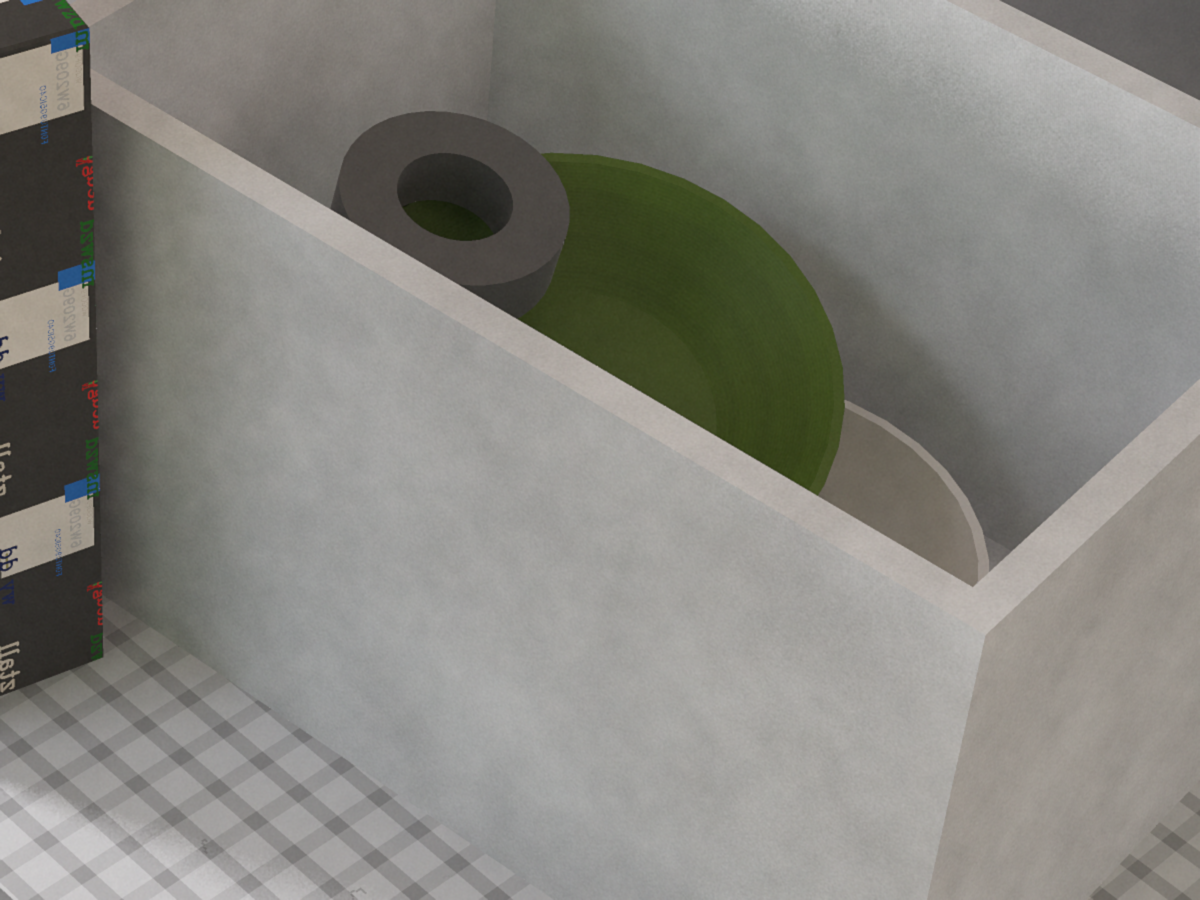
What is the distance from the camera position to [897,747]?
2.551ft

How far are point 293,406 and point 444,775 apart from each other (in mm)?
109

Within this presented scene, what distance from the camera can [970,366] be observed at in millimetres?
978

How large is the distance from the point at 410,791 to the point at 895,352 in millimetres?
196

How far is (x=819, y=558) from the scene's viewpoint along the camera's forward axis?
0.762 meters

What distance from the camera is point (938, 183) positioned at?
3.117 ft

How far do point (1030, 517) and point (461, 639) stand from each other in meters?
0.205

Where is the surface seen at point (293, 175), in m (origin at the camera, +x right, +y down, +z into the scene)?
(-0.087, -0.078, 0.985)

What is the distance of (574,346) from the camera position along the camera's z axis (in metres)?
0.966

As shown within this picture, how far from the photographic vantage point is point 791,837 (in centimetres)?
81.9

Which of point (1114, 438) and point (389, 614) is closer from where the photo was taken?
point (389, 614)

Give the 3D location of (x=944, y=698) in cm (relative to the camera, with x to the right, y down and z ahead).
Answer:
(7.5, 5.4, 75.9)

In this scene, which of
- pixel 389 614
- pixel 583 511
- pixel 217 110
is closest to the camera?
pixel 583 511

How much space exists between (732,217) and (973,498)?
112 millimetres

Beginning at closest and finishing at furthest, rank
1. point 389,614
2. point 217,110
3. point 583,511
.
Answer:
point 583,511 < point 389,614 < point 217,110

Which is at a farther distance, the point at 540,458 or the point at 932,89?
the point at 932,89

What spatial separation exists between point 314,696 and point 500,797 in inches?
2.54

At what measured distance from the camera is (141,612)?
957mm

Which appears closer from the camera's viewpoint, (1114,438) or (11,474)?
(11,474)

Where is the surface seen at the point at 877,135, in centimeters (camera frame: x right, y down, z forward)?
(7.7, -8.7, 95.6)

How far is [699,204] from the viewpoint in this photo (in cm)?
97.1

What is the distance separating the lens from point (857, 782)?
2.602ft

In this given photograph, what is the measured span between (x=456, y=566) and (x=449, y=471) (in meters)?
0.029
